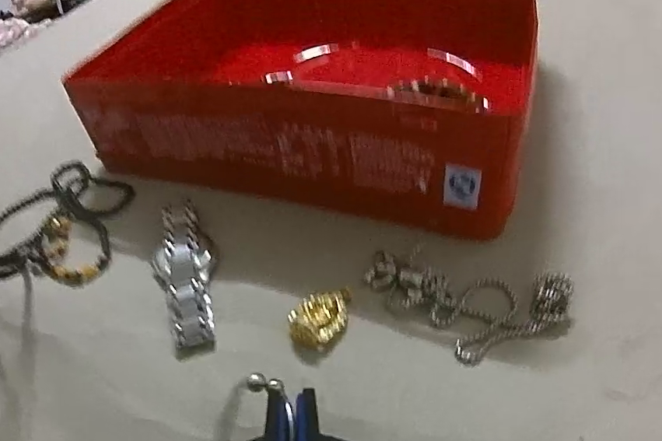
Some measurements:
The span of the gold charm at [320, 318] from edge to edge is 2.3cm.
Comparing the red box at [298, 65] and the gold charm at [320, 318], the more distant object is the red box.
Taking depth into account, the silver watch at [186, 259] and the gold charm at [320, 318] are 6.9cm apart.
